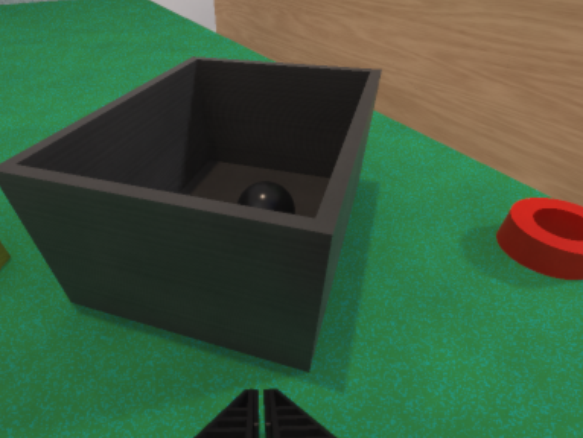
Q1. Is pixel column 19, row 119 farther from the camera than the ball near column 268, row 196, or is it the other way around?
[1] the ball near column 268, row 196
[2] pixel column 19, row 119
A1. [2]

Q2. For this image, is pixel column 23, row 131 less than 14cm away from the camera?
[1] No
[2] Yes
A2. [1]

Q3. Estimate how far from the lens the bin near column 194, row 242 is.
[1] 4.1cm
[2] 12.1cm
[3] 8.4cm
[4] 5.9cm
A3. [2]

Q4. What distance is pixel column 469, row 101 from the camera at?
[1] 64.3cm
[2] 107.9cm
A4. [1]

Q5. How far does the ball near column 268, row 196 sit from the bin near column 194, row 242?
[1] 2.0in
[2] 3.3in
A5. [2]

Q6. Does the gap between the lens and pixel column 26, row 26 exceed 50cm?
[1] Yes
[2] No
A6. [1]

